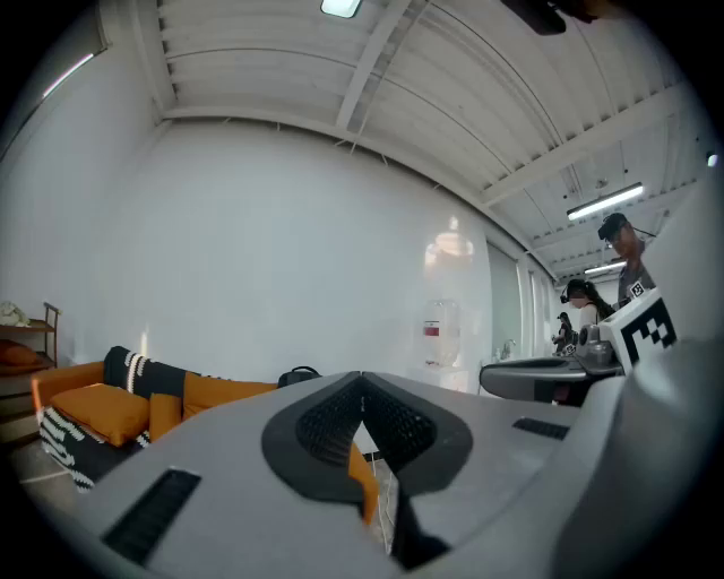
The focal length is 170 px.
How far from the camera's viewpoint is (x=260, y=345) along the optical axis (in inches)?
36.67

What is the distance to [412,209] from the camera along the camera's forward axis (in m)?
1.580

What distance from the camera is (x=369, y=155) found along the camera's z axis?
1.507 m

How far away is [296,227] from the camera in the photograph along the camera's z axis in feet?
3.704

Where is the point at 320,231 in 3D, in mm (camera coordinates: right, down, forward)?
(-305, -423, 1191)

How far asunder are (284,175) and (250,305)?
40.56 inches

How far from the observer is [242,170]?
3.350 ft

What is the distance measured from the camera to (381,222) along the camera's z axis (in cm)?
140.9

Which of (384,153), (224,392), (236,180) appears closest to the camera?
(224,392)

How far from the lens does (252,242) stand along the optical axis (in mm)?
1000

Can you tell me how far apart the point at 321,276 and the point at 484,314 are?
6.202 ft

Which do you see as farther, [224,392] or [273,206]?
[273,206]

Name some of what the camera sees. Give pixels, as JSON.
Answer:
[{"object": "backpack", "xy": [298, 374]}, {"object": "orange sofa", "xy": [106, 407]}]

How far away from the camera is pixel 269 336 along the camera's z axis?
962 millimetres

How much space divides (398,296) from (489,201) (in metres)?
1.913

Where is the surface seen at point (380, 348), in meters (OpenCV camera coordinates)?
(0.134, 0.443, 1.219)

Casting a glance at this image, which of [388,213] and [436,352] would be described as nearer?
[436,352]

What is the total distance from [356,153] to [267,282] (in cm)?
150.2
